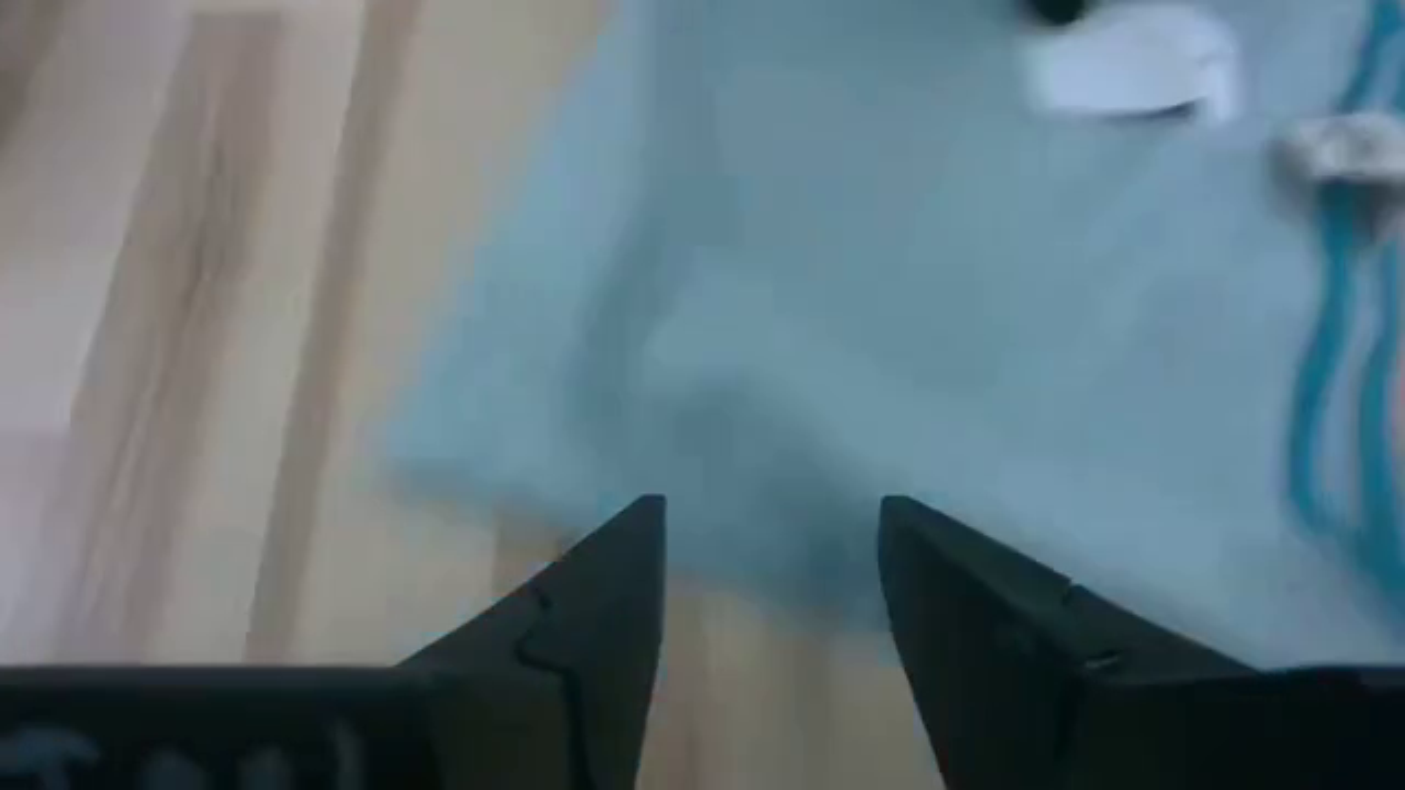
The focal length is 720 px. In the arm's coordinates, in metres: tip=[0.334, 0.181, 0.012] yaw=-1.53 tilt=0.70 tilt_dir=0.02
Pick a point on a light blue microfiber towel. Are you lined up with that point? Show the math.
Light blue microfiber towel: pixel (850, 286)
Where the gripper would land if lowered straight down: (759, 546)
Error right in the picture ≈ 0.021 m
Error up in the picture ≈ 0.055 m
Picture right, in the arm's axes = (cos(yaw), sin(yaw)) = (cos(-1.53), sin(-1.53)) = (0.041, -0.999)
Picture up, in the arm's axes = (-sin(yaw), cos(yaw)) = (0.999, 0.041)
Move = error right × picture right + error up × picture up = 0.021 × (0.041, -0.999) + 0.055 × (0.999, 0.041) = (0.056, -0.019) m
Target = tip + move = (0.334, 0.181) + (0.056, -0.019) = (0.390, 0.162) m
Length of the move = √(0.056² + (-0.019)²) = 0.059 m
Lined up (within 0.02 m)? 0.059 ≥ 0.02, so no
